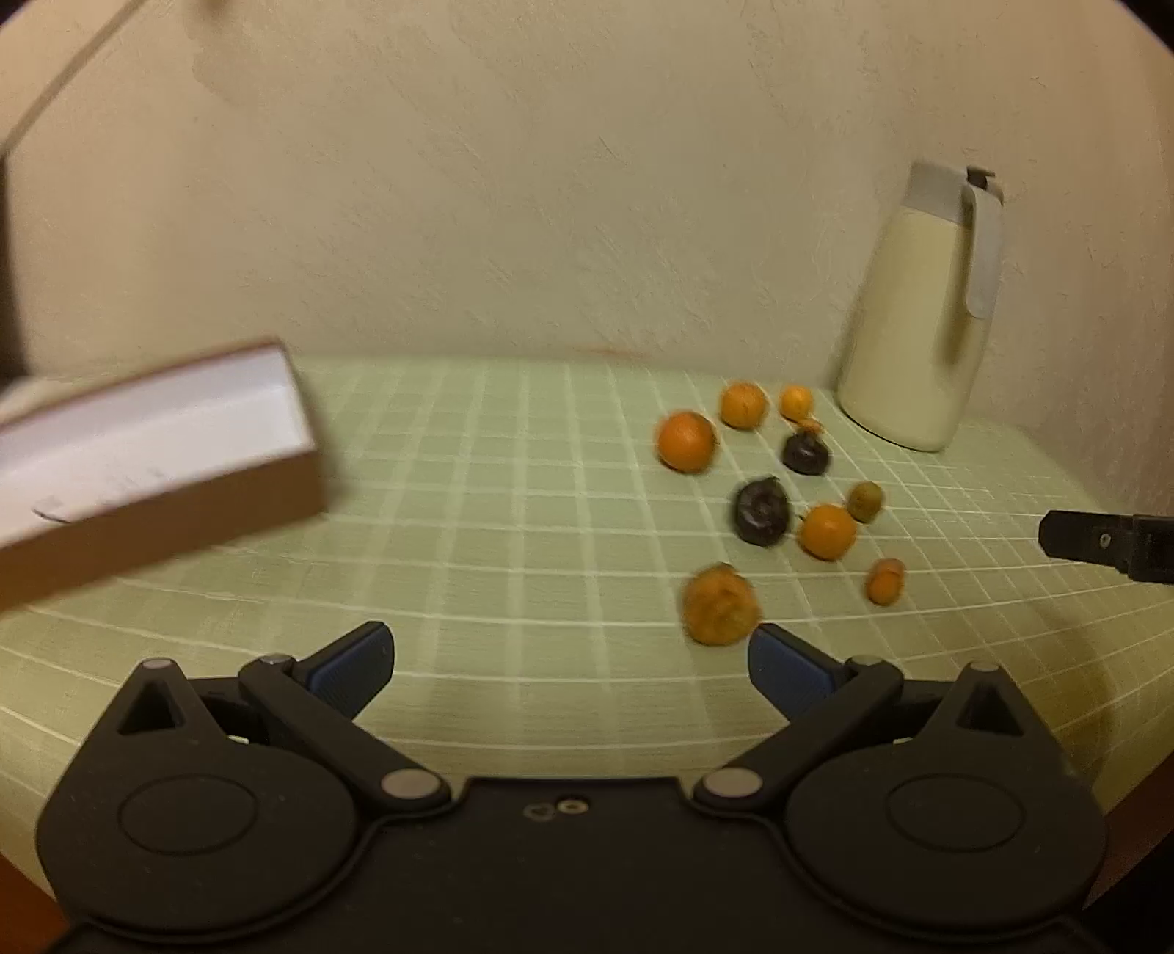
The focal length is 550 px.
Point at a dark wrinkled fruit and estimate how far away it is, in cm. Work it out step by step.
Position in the image: (760, 501)
Edge pixels: (751, 481), (770, 545)
Span in the image = √((770 − 751)² + (545 − 481)²) = 67 px
Actual span ≈ 3.8 cm
Depth = focal length × actual span / span in the image = 550 × 3.8 / 67 = 31.2 cm
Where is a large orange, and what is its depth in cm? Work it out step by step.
Position in the image: (687, 442)
Edge pixels: (686, 411), (686, 472)
Span in the image = 472 − 411 = 61 px
Actual span ≈ 4.0 cm
Depth = focal length × actual span / span in the image = 550 × 4.0 / 61 = 36.1 cm
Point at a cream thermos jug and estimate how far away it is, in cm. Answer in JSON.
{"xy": [931, 282], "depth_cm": 35.5}
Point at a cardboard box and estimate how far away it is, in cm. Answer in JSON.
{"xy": [136, 472], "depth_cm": 29.0}
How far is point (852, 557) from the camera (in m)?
0.298
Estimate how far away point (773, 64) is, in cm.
35.2
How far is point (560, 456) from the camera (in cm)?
35.7
